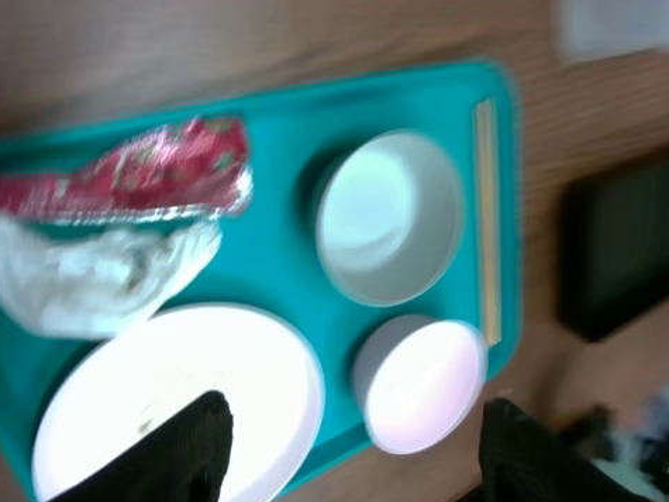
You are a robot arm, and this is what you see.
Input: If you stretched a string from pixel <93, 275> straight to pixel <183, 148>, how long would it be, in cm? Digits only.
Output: 8.7
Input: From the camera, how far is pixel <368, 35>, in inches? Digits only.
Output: 12.8
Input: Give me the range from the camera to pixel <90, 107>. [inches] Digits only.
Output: 10.3
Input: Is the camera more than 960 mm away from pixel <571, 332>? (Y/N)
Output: N
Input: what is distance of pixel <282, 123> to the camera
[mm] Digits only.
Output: 309
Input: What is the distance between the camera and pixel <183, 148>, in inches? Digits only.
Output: 10.7
